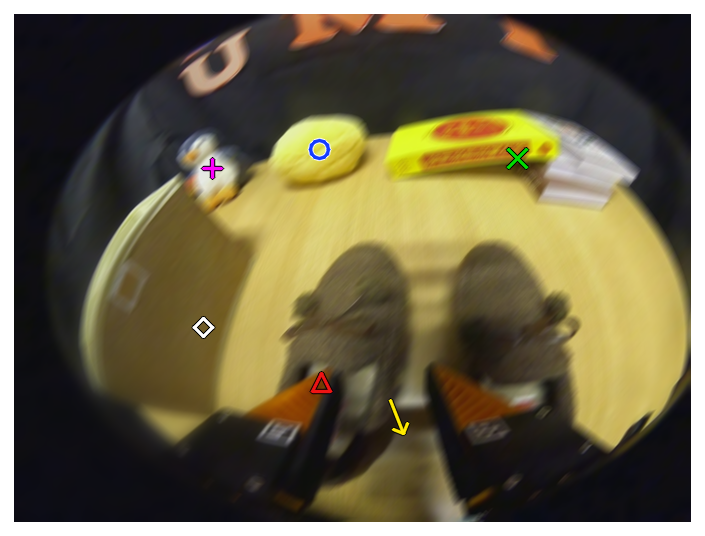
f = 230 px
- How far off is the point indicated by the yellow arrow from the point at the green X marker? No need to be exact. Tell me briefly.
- Somewhere around 395 millimeters.
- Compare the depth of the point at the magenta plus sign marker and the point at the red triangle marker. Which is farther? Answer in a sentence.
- The farther one is the point at the magenta plus sign marker.
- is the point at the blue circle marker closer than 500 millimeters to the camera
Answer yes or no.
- yes
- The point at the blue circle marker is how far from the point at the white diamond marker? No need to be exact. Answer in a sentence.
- That's roughly 316 millimeters.
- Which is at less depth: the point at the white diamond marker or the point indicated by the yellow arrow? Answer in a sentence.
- The point indicated by the yellow arrow is nearer the lens.
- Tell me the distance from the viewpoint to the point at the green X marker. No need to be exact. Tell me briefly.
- Depth: 228 millimeters.
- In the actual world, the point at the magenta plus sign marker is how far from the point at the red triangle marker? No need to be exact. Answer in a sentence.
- I get 534 millimeters.
